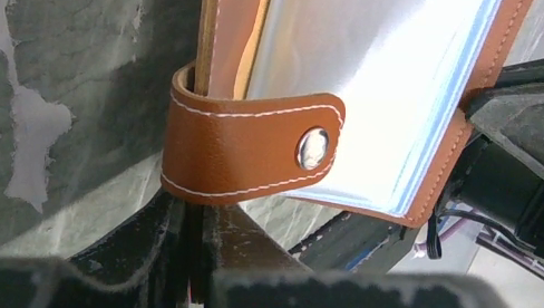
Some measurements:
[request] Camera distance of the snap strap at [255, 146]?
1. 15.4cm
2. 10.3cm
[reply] 2
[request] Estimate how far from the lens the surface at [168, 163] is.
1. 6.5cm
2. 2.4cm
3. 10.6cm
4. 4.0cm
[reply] 3
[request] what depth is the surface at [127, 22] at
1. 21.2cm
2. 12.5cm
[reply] 2
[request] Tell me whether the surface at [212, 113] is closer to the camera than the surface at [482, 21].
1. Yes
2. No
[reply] 1
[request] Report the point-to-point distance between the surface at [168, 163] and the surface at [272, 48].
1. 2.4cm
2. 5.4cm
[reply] 2
